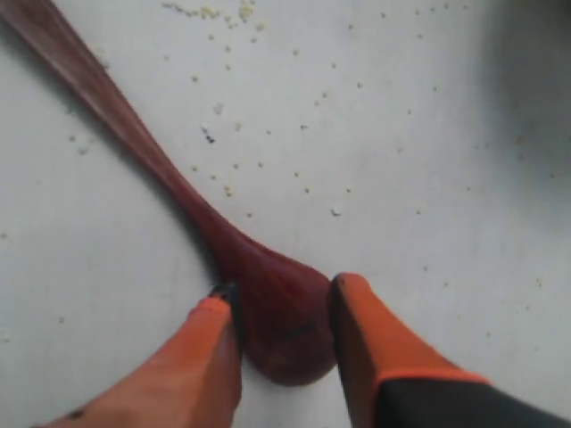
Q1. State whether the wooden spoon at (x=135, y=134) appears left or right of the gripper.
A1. left

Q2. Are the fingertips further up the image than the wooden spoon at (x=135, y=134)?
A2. no

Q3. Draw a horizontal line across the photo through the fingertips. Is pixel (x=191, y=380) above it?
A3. no

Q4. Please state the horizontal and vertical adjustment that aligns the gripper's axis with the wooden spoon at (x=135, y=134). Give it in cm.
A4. 4.5 cm to the left, 4.5 cm up

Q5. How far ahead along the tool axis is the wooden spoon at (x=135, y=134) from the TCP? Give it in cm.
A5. 2.8 cm

